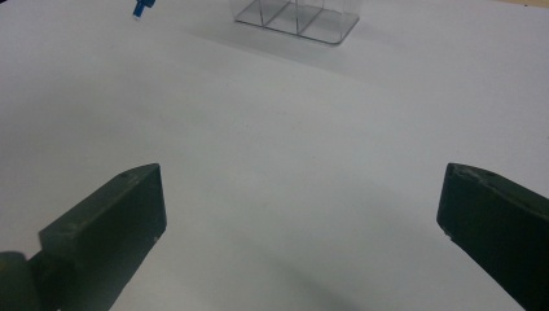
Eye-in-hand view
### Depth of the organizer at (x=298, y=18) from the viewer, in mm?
about 265 mm

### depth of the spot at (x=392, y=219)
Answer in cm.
about 17 cm

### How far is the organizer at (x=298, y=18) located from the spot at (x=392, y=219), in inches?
about 8 in

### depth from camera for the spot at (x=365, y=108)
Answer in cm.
about 22 cm

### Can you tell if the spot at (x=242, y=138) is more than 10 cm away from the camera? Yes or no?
yes

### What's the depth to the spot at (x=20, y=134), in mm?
about 245 mm

